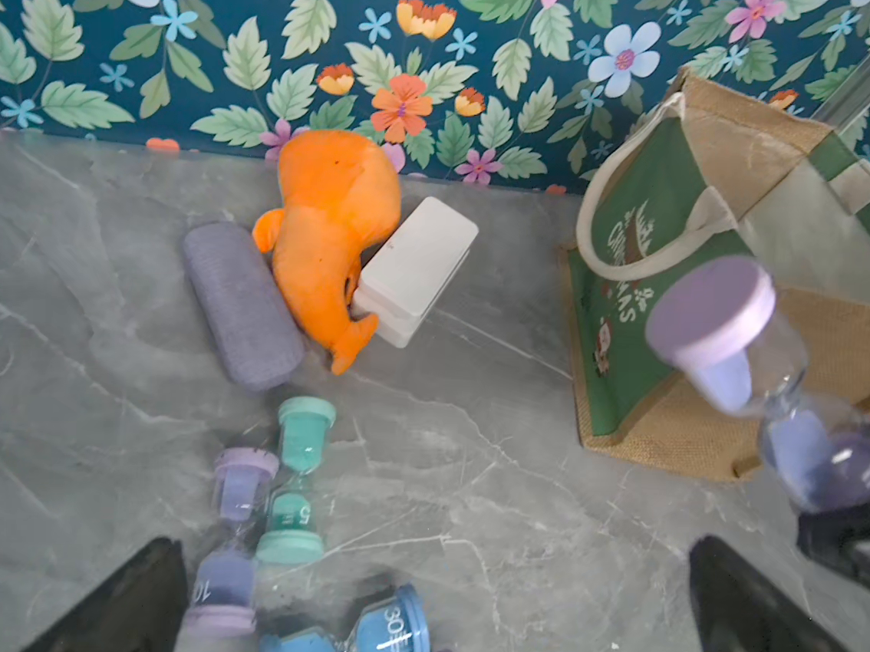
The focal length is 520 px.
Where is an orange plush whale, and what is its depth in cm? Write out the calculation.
Location: (339, 215)
Opposite edges: (304, 329), (346, 132)
Size in the image = √((346 − 304)² + (329 − 132)²) = 201 px
True size ≈ 17.6 cm
Distance from the camera = focal length × true size ÷ size in the image = 520 × 17.6 ÷ 201 = 45.5 cm
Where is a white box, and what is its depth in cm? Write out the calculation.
Location: (416, 262)
Opposite edges: (380, 248), (442, 290)
Size in the image = √((442 − 380)² + (290 − 248)²) = 75 px
True size ≈ 6.8 cm
Distance from the camera = focal length × true size ÷ size in the image = 520 × 6.8 ÷ 75 = 47.1 cm
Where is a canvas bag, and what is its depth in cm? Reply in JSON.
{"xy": [687, 160], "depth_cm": 38.9}
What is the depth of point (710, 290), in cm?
18.6
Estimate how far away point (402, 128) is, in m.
0.603
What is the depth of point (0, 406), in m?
0.358
